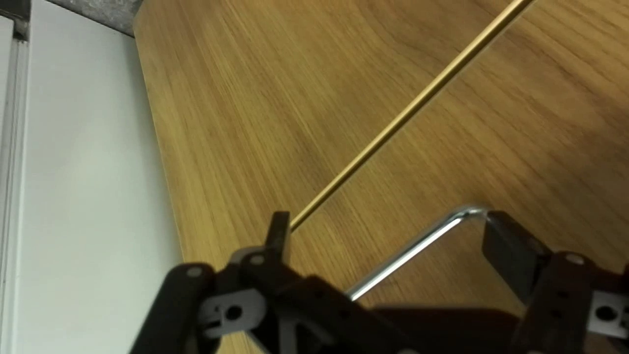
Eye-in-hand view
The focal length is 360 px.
[request] What depth does the camera see the white panel located at 93,187 at? A rough figure will do.
[reply] That's 45cm.
[request] How long would a straight line from the white panel located at 93,187 to the point at 225,228 be? A rough figure will do.
[reply] roughly 23cm
[request] is the point at 537,108 closer than 11cm to the camera
[reply] no
[request] At what distance from the camera does the point at 160,23 appear? A rough figure will do.
[reply] About 55cm from the camera.
